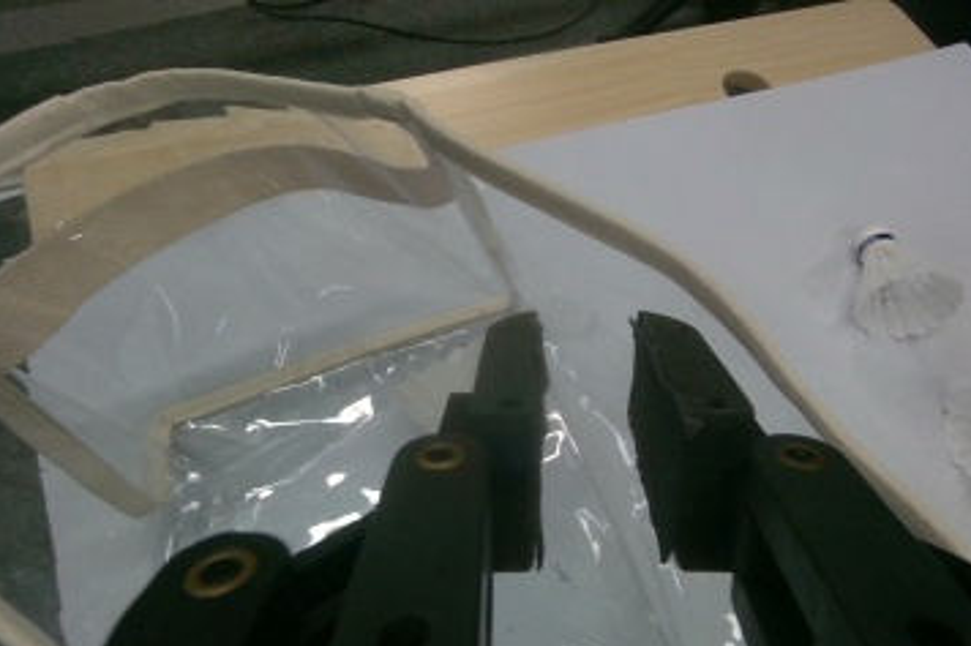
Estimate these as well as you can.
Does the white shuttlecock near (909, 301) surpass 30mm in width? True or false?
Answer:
true
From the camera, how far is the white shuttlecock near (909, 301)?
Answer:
approximately 409mm
